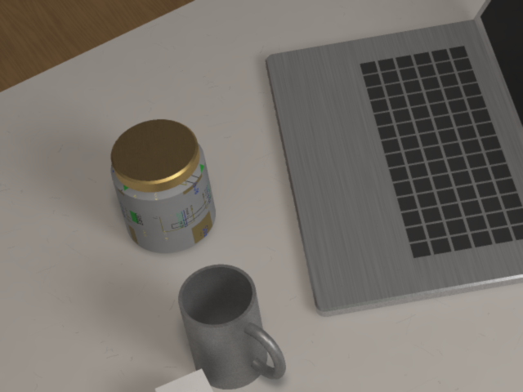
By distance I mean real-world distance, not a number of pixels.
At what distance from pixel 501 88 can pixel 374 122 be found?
0.440 feet

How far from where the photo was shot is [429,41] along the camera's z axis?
1.347m

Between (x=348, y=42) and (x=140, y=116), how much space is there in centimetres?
23.5

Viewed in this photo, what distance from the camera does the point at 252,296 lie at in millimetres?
1051

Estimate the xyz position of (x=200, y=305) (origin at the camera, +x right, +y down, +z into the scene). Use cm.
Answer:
(-5.3, 9.5, 110.3)

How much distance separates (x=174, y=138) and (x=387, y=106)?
244 millimetres

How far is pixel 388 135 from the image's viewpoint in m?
1.263

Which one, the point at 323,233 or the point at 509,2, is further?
the point at 509,2

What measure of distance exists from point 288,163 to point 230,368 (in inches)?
10.01

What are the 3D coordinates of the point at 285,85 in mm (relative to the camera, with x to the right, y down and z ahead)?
(25, -115, 1326)

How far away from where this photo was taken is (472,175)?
47.97 inches

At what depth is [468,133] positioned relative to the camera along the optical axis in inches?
49.35

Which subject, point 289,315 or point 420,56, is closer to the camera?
point 289,315

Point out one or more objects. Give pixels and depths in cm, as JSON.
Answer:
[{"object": "jar", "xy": [163, 185], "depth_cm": 113.8}, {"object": "laptop", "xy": [407, 160], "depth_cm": 123.9}]

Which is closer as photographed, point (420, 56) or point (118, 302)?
point (118, 302)

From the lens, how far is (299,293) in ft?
3.820

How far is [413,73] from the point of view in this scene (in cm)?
131.6

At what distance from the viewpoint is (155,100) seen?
1.349 meters
